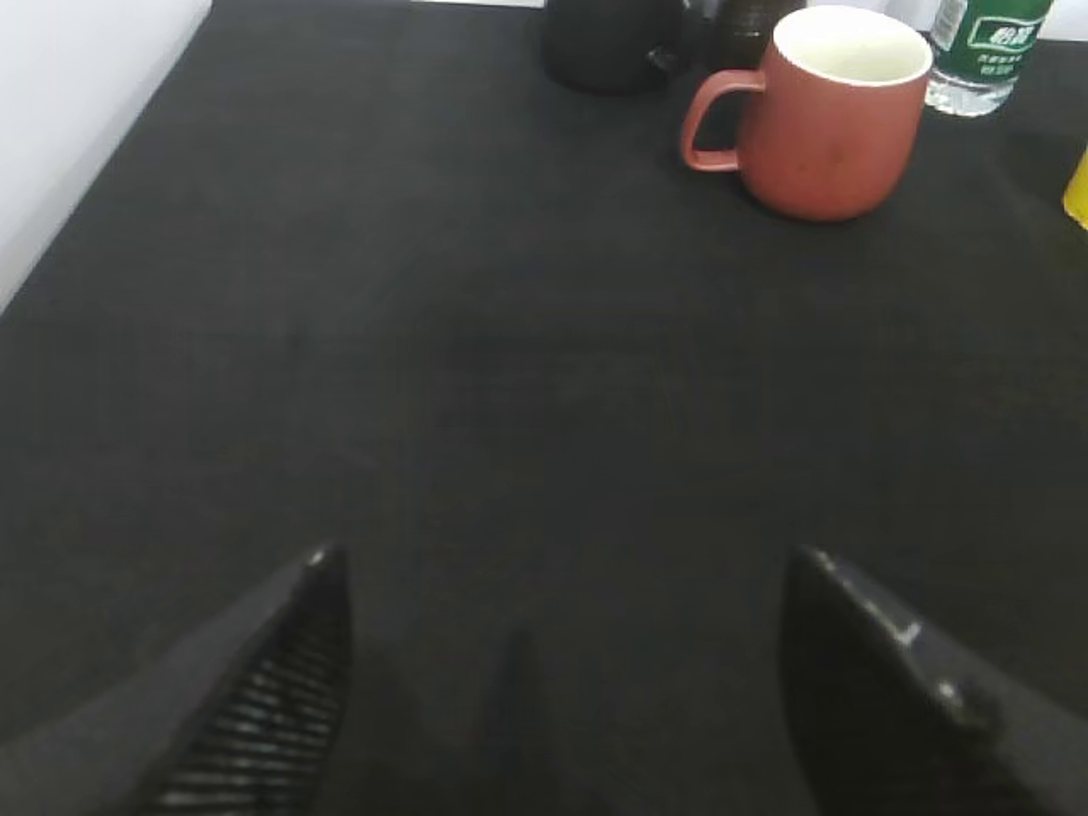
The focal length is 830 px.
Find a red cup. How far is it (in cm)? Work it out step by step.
Pixel: (833, 111)
Edges: (744, 69), (910, 151)
Span in the image = sqrt((910 - 744)^2 + (151 - 69)^2) = 185 px
Physical span: about 9.6 cm
Distance from the camera = focal length * physical span / span in the image = 830 * 9.6 / 185 = 43.1 cm
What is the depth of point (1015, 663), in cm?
29.8
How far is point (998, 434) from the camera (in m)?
0.365
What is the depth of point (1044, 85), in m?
0.568
